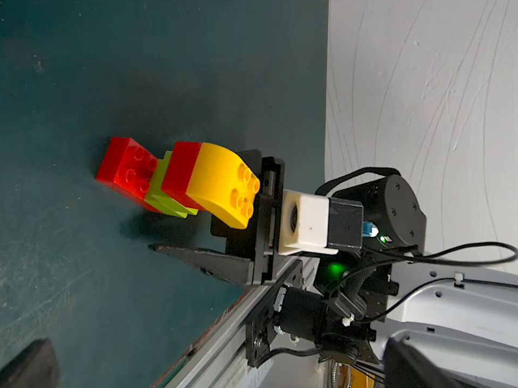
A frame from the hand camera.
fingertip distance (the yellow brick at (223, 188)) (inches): 5.0
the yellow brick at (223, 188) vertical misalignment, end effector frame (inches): down: 1.0
